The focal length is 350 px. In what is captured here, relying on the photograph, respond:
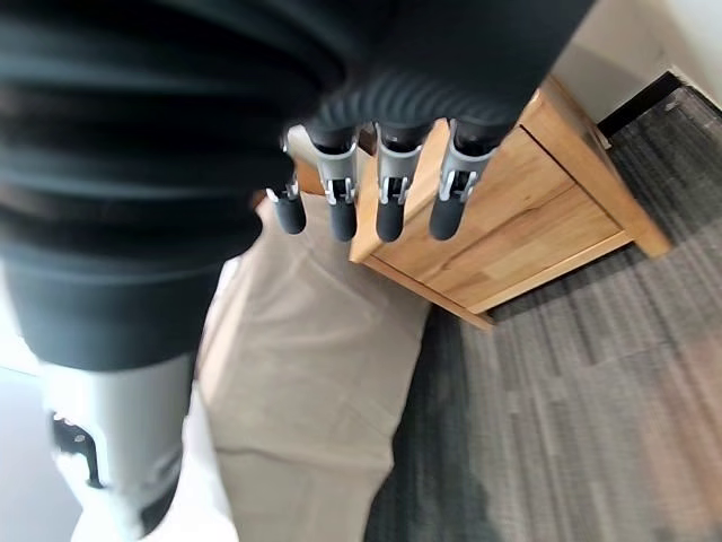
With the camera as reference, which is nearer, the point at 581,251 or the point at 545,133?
the point at 545,133

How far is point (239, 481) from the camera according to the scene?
494 millimetres

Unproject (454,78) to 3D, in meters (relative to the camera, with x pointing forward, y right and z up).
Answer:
(0.063, 0.019, 0.037)

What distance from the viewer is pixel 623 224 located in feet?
1.817

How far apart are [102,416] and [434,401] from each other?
857mm

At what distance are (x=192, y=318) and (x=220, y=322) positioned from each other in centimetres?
58.5

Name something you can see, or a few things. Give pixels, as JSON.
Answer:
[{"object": "dark ribbed cover", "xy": [170, 125]}]

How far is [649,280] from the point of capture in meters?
0.598

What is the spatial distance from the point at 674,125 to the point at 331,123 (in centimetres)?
89.7

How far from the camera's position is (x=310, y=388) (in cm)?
62.4

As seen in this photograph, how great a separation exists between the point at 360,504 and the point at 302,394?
0.625 feet

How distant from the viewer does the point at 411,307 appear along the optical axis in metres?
0.856

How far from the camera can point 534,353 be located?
703mm

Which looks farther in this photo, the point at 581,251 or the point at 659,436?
the point at 581,251

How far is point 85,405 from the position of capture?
6.6 cm

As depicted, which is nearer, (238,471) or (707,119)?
(238,471)

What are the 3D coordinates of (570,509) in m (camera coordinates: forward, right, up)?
(0.543, 0.343, -0.338)

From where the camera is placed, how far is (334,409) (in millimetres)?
627
